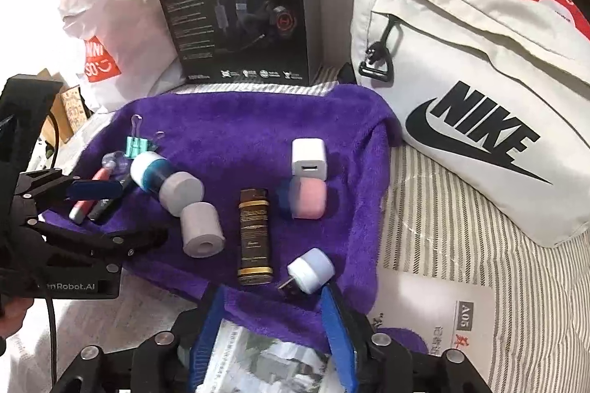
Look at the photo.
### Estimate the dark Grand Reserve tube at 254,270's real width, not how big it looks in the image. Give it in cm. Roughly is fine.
2 cm.

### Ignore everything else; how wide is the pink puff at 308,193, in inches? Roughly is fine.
1 in.

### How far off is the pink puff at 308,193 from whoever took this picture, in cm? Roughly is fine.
19 cm.

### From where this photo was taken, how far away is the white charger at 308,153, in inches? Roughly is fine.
8 in.

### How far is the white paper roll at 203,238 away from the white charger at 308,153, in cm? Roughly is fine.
10 cm.

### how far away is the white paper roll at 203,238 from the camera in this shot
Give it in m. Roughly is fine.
0.17 m.

